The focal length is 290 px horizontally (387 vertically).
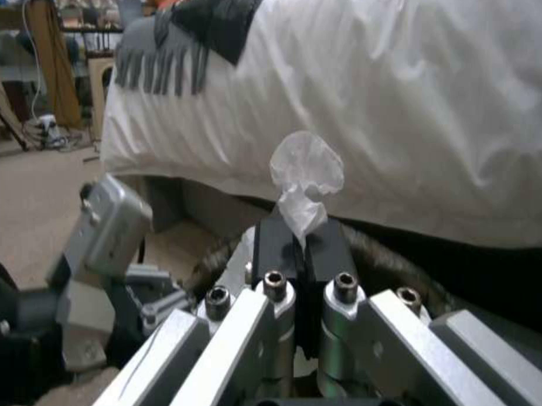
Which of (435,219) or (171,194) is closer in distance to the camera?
(435,219)

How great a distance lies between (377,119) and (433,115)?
47 millimetres

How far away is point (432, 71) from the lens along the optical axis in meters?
0.230

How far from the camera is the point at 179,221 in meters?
0.888

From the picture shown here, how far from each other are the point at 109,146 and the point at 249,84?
23.18 inches

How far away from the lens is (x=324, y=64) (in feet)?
0.936

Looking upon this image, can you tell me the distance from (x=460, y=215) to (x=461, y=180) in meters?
0.029

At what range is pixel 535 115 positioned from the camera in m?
0.199

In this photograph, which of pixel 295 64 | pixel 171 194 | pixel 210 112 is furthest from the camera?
pixel 171 194

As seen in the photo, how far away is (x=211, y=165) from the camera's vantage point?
1.589ft

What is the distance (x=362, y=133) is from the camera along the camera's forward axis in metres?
0.283

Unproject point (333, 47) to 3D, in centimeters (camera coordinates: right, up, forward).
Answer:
(6.0, 11.2, 27.5)

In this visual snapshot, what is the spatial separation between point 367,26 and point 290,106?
104 mm

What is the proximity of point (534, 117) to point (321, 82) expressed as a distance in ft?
0.550

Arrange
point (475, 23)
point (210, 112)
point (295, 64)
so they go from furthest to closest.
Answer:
point (210, 112) > point (295, 64) > point (475, 23)

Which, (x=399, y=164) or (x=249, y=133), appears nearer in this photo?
(x=399, y=164)

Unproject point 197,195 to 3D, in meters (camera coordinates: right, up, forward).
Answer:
(-0.221, 0.017, 0.860)

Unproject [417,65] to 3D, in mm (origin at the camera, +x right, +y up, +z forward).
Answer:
(121, 85, 236)

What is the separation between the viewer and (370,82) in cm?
26.2

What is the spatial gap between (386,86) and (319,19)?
8.3 cm

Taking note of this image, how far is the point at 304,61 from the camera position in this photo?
29.9 cm

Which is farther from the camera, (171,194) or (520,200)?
(171,194)

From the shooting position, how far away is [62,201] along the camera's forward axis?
4.099ft
